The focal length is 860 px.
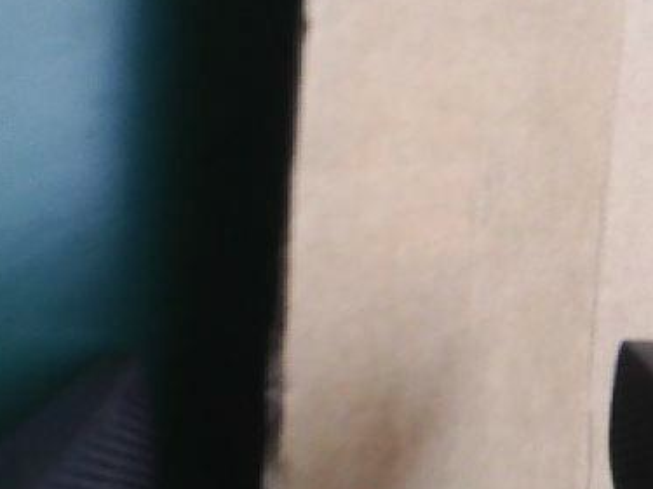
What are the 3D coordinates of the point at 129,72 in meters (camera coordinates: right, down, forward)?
(-0.027, -0.024, 0.118)

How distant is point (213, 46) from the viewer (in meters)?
0.123

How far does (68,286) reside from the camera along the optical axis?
119 mm

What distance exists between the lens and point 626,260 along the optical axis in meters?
0.183

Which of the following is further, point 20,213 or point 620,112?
point 620,112

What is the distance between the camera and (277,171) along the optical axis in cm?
13.2

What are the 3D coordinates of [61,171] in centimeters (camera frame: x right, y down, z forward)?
(-3.5, -1.0, 11.6)

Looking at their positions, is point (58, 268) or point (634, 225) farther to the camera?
point (634, 225)

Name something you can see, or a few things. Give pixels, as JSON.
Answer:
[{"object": "box", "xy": [465, 159]}]

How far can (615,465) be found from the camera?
118 mm

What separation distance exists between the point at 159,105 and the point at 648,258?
118mm

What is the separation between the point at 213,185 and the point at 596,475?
0.114 m

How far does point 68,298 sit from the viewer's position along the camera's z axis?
0.120 m

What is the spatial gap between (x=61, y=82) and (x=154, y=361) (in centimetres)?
4.2

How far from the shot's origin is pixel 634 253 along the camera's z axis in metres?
0.185

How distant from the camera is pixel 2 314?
11.6cm
